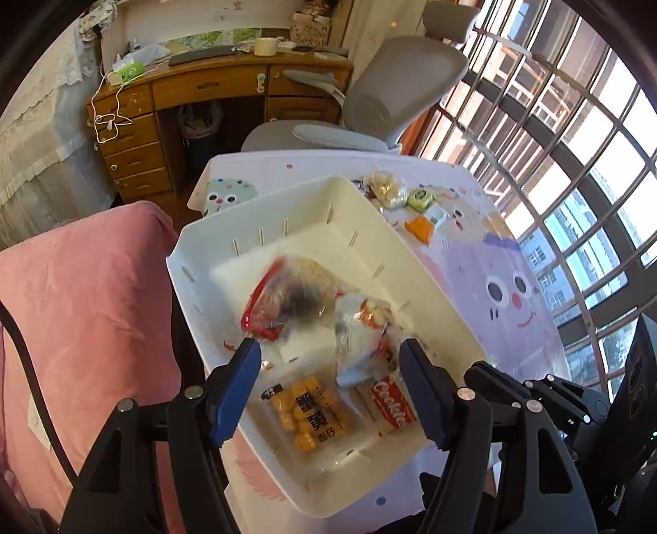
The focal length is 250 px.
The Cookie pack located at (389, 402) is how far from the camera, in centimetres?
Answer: The z-distance from the camera to the Cookie pack located at (389, 402) is 24.2 cm.
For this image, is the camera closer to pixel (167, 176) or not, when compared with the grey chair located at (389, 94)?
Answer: Nope
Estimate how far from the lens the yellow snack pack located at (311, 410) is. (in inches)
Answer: From the lens, the yellow snack pack located at (311, 410) is about 8.8 in away.
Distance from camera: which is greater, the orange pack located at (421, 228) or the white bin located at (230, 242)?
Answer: Comparing the white bin located at (230, 242) and the orange pack located at (421, 228), the more distant object is the orange pack.
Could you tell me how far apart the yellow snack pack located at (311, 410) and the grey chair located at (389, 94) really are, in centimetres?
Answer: The yellow snack pack located at (311, 410) and the grey chair located at (389, 94) are 84.1 cm apart.
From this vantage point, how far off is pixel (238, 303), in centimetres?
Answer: Seen from the camera, pixel (238, 303) lies at a depth of 30.9 cm.
